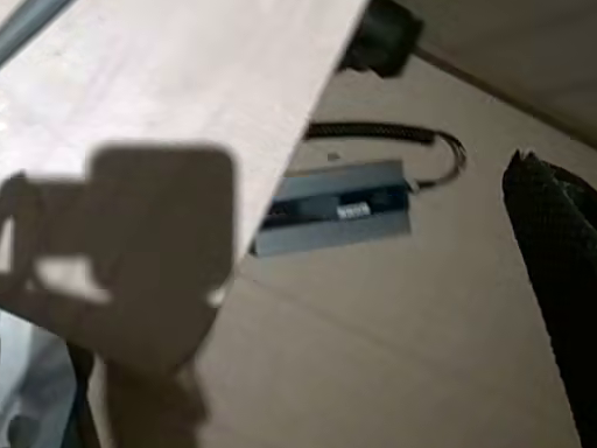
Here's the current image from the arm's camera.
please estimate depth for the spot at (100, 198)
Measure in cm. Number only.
24.5

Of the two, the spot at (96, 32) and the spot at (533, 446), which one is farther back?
spot at (533, 446)

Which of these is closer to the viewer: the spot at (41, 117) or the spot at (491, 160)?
spot at (41, 117)

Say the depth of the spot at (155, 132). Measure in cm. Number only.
24.7

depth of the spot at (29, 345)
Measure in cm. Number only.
75.4

